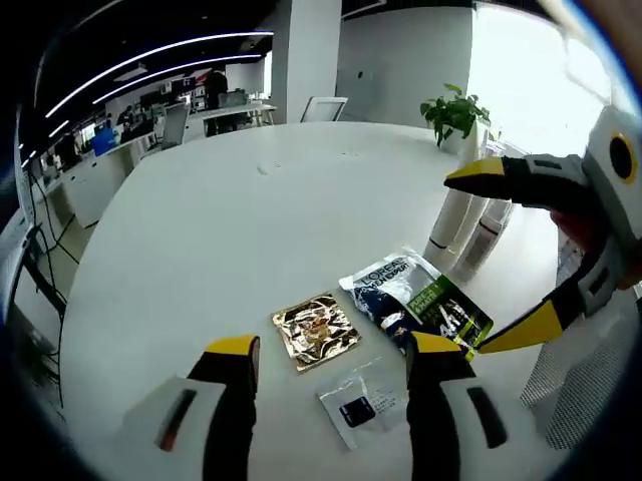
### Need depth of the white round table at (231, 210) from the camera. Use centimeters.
32.0 centimeters

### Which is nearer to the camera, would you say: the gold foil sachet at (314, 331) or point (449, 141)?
the gold foil sachet at (314, 331)

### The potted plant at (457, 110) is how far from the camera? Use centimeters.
64.6 centimeters

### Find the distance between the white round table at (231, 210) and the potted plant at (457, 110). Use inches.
37.0 inches

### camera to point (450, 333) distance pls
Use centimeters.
17.2 centimeters

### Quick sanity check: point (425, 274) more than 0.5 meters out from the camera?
no

